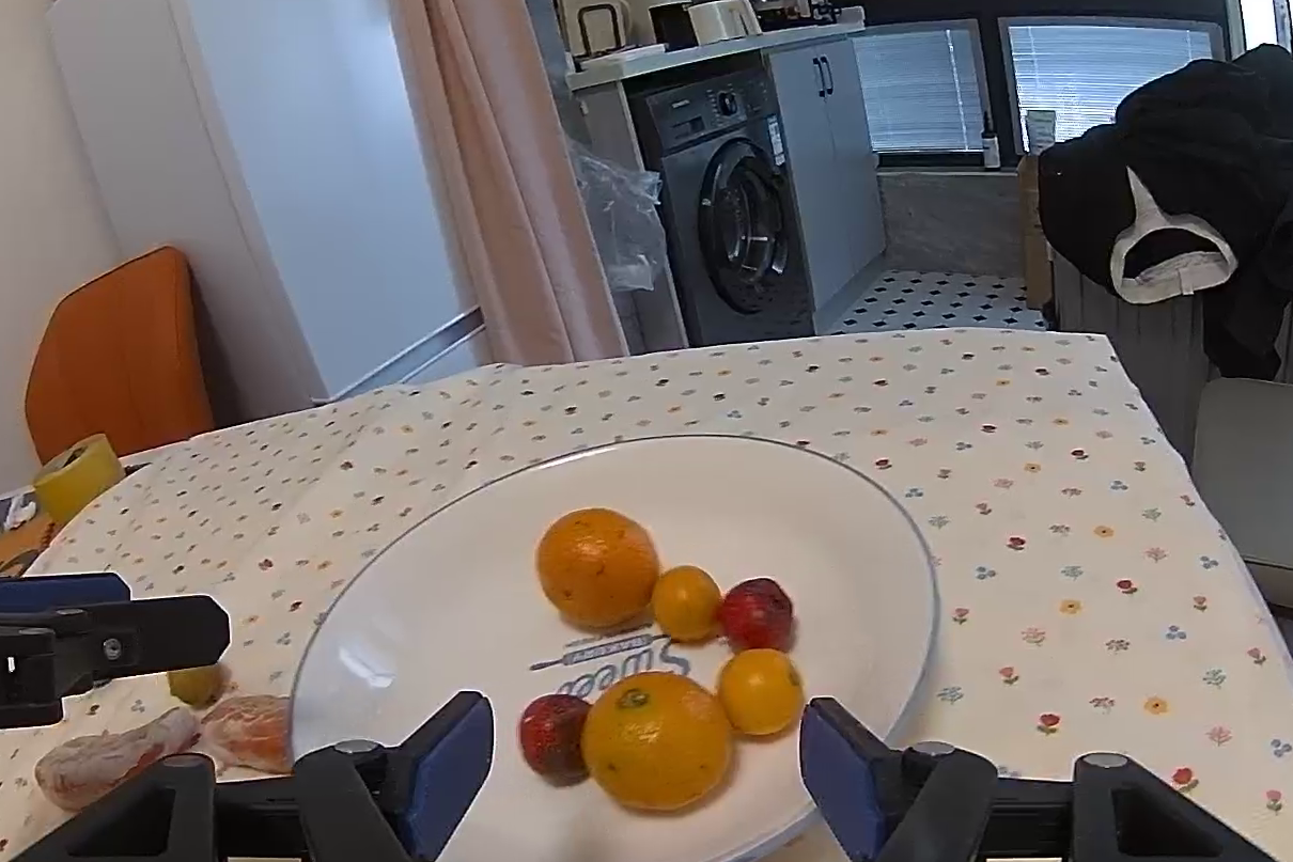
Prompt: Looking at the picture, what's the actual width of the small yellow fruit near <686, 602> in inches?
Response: 0.9 in

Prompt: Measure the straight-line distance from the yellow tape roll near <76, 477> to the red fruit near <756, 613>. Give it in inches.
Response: 22.3 in

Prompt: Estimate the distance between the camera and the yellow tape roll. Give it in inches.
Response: 20.5 in

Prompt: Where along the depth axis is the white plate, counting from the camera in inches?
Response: 10.6 in

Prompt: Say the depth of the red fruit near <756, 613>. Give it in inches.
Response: 9.5 in

